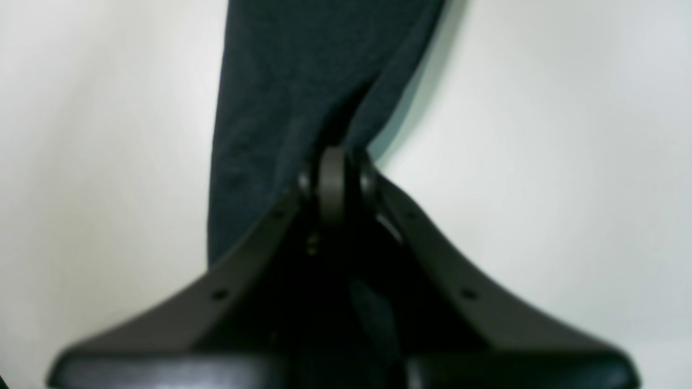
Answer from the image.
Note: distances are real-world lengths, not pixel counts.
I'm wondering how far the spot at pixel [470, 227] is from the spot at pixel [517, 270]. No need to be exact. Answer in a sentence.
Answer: The spot at pixel [470, 227] lies at a distance from the spot at pixel [517, 270] of about 2 cm.
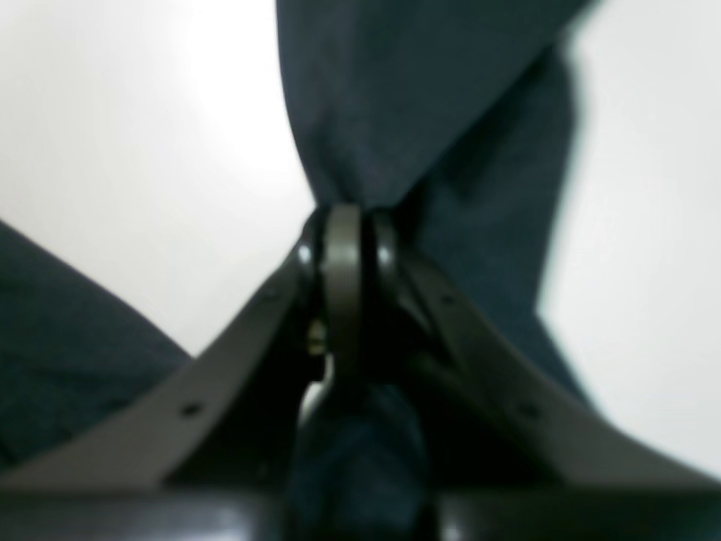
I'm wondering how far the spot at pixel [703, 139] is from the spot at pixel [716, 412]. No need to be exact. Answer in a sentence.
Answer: The spot at pixel [703, 139] lies at a distance from the spot at pixel [716, 412] of about 9 cm.
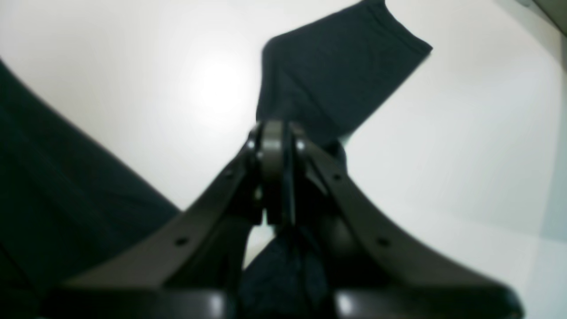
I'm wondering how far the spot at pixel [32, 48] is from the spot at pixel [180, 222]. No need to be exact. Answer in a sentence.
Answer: The spot at pixel [32, 48] lies at a distance from the spot at pixel [180, 222] of about 25 cm.
